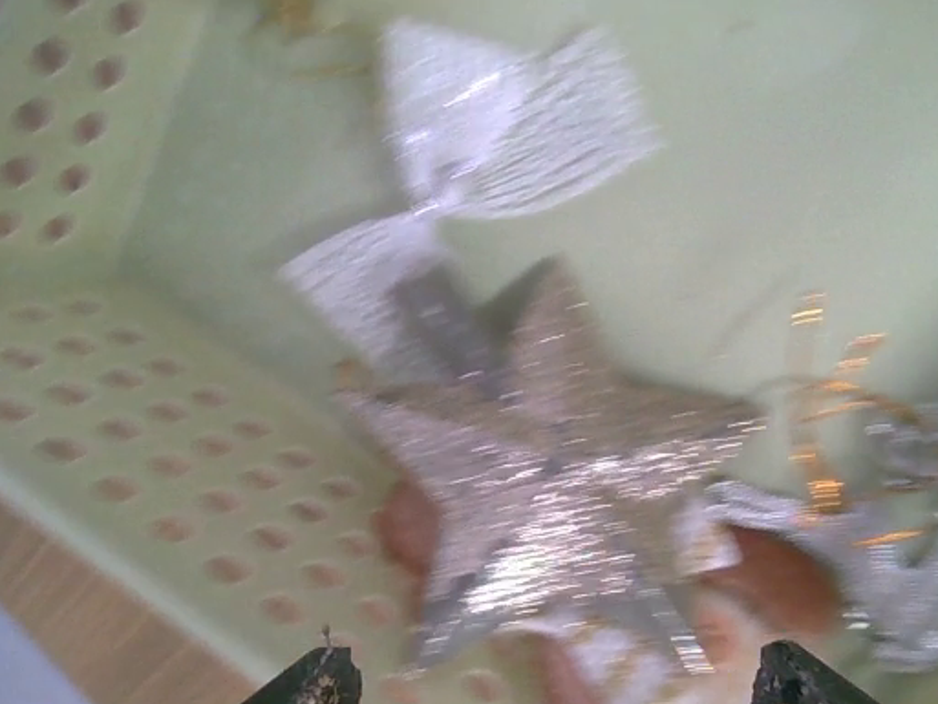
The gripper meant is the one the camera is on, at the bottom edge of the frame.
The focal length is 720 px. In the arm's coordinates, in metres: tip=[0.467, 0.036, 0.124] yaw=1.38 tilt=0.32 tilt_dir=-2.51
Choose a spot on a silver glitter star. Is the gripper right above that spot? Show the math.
Silver glitter star: at (558, 480)
Spot straight below the gripper: (629, 512)
Offset right in the image ≈ -0.016 m
Offset up in the image ≈ 0.008 m
Image right, in the arm's axes = (cos(yaw), sin(yaw)) = (cos(1.38), sin(1.38)) = (0.190, 0.982)
Image up, in the arm's axes = (-sin(yaw), cos(yaw)) = (-0.982, 0.190)
Move = offset right * image right + offset up * image up = -0.016 * (0.190, 0.982) + 0.008 * (-0.982, 0.190) = (-0.011, -0.014) m
New position = tip + move = (0.467, 0.036) + (-0.011, -0.014) = (0.456, 0.022) m
Length of the move = sqrt((-0.011)^2 + (-0.014)^2) = 0.018 m
Lined up (within 0.02 m)? 0.018 < 0.02, so yes
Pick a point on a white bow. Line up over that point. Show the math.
White bow: at (501, 132)
Spot straight below the gripper: (629, 512)
Offset right in the image ≈ -0.034 m
Offset up in the image ≈ 0.087 m
Image right, in the arm's axes = (cos(yaw), sin(yaw)) = (cos(1.38), sin(1.38)) = (0.190, 0.982)
Image up, in the arm's axes = (-sin(yaw), cos(yaw)) = (-0.982, 0.190)
Move = offset right * image right + offset up * image up = -0.034 * (0.190, 0.982) + 0.087 * (-0.982, 0.190) = (-0.092, -0.017) m
New position = tip + move = (0.467, 0.036) + (-0.092, -0.017) = (0.375, 0.019) m
Length of the move = sqrt((-0.092)^2 + (-0.017)^2) = 0.094 m
Lined up before the move (within 0.02 m)? 0.094 >= 0.02, so no
